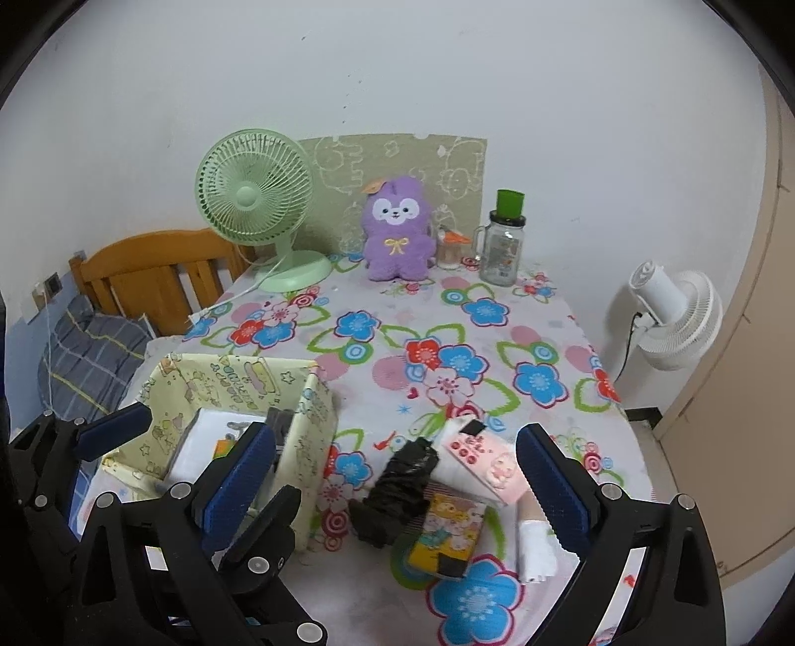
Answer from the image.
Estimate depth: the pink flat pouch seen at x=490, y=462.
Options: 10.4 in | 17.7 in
10.4 in
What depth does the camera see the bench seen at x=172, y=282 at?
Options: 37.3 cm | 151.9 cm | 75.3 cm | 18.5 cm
75.3 cm
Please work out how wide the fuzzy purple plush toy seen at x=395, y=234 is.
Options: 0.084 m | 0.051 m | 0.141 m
0.141 m
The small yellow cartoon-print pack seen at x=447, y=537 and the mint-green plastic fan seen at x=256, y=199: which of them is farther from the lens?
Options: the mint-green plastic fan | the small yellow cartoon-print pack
the mint-green plastic fan
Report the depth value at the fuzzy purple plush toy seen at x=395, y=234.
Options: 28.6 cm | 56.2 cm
56.2 cm
